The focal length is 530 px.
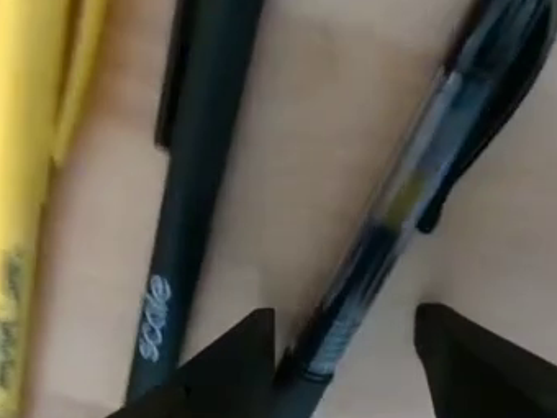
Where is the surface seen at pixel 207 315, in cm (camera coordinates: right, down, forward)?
(-1.4, 2.2, 10.7)

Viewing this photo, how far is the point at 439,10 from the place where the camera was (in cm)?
8.6

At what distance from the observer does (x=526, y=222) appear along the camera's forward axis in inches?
3.70

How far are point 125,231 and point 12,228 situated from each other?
0.065 feet

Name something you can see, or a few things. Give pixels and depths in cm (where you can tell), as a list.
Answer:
- clear black pen [428,186]
- black marker [195,169]: 9.3 cm
- yellow marker [36,153]: 9.4 cm

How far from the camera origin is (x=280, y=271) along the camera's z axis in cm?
10.3

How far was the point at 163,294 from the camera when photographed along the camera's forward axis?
0.331 ft

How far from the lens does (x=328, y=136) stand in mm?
94

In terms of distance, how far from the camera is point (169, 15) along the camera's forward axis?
0.090 m

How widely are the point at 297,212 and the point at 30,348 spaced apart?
0.213ft

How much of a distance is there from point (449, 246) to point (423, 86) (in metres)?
0.029

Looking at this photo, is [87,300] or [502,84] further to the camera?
[87,300]

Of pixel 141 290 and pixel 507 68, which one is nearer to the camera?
pixel 507 68

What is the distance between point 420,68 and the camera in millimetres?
89

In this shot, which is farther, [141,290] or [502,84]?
[141,290]

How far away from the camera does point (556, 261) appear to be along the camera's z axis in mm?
96

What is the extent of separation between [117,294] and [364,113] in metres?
0.061

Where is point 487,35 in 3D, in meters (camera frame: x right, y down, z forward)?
(0.032, -0.027, 0.082)
